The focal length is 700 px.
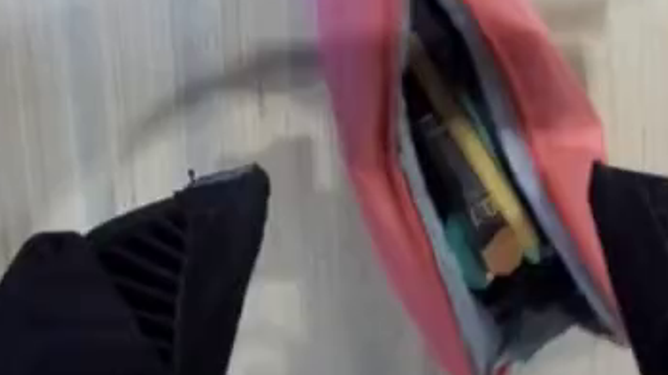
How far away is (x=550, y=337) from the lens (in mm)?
309

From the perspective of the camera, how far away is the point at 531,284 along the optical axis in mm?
325

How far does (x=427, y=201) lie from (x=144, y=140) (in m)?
0.150

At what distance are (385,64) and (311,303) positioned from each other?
0.155 m

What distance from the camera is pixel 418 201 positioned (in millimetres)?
265

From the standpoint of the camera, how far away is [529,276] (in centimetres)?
32.4

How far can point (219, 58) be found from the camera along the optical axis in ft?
1.095

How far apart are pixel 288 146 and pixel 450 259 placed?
0.111 meters

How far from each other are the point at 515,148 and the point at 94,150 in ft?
0.656

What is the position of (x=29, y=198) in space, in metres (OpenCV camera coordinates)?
(-0.143, 0.004, 0.355)

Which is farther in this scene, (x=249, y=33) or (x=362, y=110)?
(x=249, y=33)

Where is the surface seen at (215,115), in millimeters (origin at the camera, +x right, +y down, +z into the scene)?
(-55, -34, 341)

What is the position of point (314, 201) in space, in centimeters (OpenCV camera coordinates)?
(-0.9, 0.7, 35.0)

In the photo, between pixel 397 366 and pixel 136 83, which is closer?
pixel 136 83

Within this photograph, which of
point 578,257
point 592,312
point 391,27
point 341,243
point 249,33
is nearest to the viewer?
point 391,27

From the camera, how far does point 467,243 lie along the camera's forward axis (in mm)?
314

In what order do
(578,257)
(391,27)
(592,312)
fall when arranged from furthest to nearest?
(592,312) > (578,257) > (391,27)

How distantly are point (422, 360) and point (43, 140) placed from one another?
214mm

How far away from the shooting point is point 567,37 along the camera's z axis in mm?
322

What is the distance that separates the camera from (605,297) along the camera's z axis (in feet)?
0.887

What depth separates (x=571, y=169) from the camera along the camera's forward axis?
26.7 cm

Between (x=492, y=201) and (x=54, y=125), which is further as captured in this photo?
(x=54, y=125)

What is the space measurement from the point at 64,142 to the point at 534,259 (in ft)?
0.745
